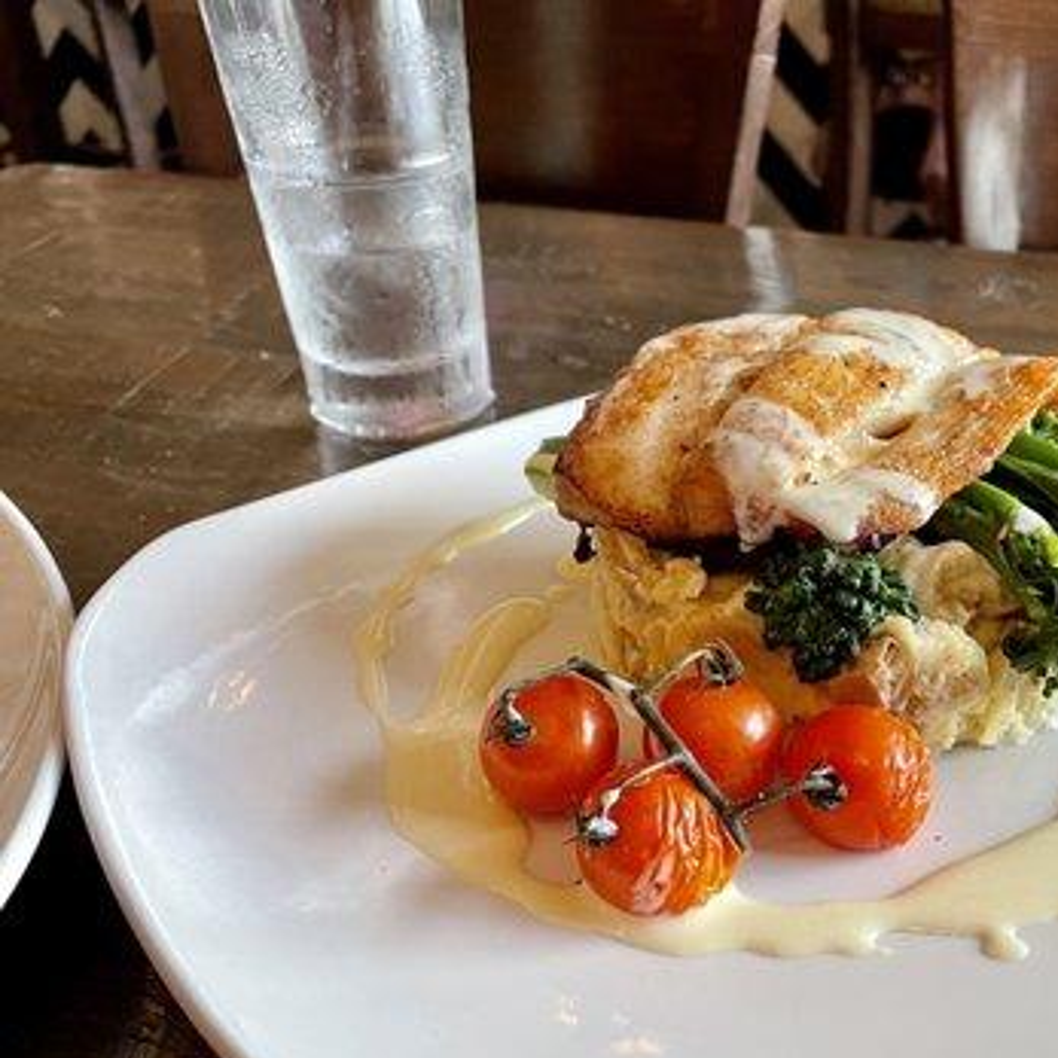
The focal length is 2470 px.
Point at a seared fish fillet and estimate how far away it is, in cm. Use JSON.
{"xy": [800, 425], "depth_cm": 51.0}
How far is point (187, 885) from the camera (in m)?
0.456
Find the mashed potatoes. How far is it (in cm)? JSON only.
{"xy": [885, 669], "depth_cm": 49.8}
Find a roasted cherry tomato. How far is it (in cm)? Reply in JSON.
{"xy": [654, 846], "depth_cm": 44.9}
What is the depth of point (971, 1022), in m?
0.436
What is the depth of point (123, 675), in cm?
50.9
